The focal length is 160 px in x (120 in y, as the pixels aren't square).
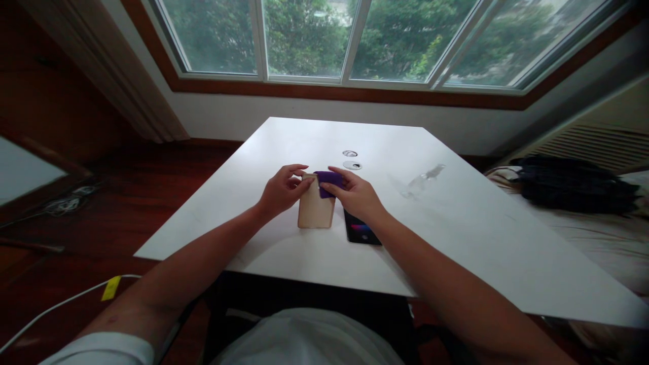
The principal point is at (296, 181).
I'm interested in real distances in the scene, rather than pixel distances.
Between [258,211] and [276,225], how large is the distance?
6.4 centimetres

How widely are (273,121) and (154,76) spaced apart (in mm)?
1442

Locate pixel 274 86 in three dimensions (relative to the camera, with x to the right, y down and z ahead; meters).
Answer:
(-0.212, -1.219, 1.521)

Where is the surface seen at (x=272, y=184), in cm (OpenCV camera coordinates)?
(-4.5, 0.8, 29.9)

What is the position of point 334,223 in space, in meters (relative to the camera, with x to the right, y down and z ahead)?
(0.091, 0.130, 0.373)

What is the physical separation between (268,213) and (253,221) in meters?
0.034

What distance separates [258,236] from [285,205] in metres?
0.102

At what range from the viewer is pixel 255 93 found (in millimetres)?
1651

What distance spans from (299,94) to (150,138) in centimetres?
196.0

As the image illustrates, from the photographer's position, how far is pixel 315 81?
1376mm

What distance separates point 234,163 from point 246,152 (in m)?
0.092

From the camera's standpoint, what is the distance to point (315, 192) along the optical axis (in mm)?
334

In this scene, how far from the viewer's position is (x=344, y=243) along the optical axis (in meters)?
0.335

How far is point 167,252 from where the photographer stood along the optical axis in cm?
31.7

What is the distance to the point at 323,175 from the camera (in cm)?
32.2

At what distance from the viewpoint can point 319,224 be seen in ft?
1.184

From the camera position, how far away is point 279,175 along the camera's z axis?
0.296m

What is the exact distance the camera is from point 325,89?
1.585 m
